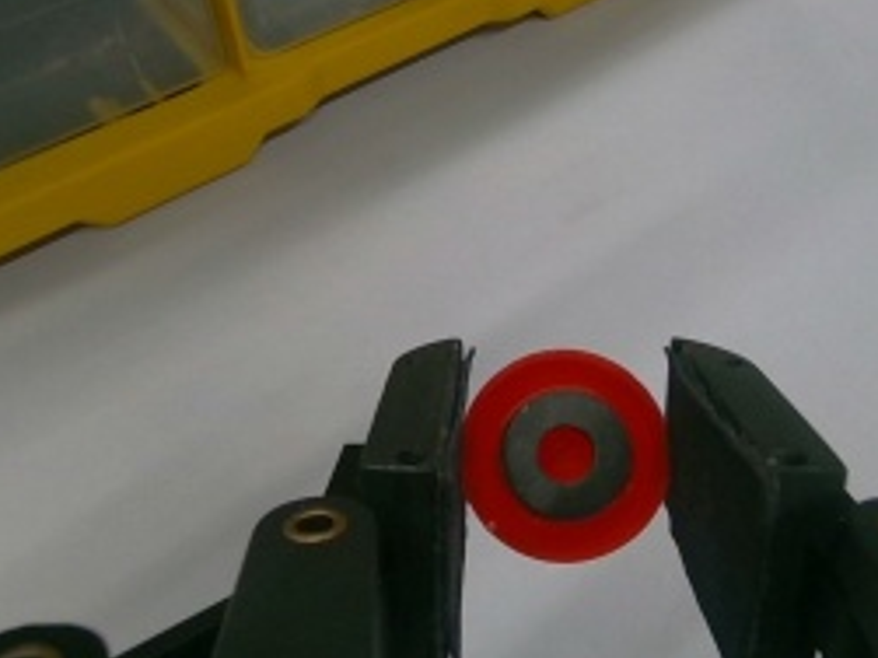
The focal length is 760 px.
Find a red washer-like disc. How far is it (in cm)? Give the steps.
Location: (564, 369)
Edge pixels: (564, 351), (564, 561)
Size in the image = 561 - 351 = 210 px
Real size ≈ 2.6 cm
Distance from the camera = focal length * real size / size in the image = 760 * 2.6 / 210 = 9.4 cm
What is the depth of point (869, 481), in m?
0.201
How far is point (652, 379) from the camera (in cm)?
21.6
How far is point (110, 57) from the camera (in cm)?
21.5
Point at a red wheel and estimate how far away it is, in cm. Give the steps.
Location: (564, 432)
Edge pixels: (564, 351), (564, 561)
Size in the image = 561 - 351 = 210 px
Real size ≈ 2.6 cm
Distance from the camera = focal length * real size / size in the image = 760 * 2.6 / 210 = 9.4 cm
